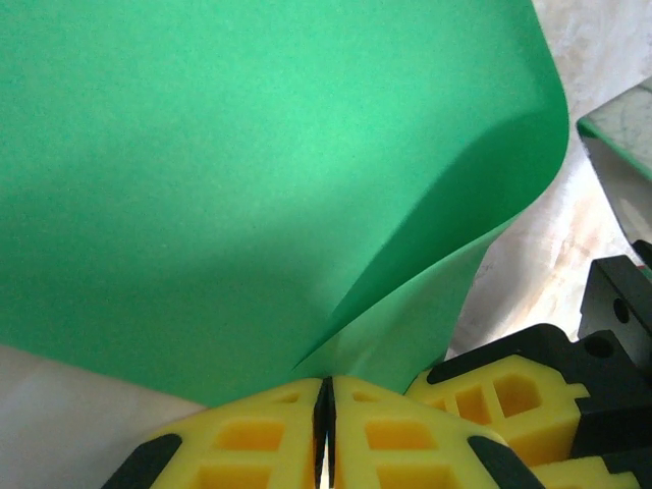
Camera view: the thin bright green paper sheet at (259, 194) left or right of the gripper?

Left.

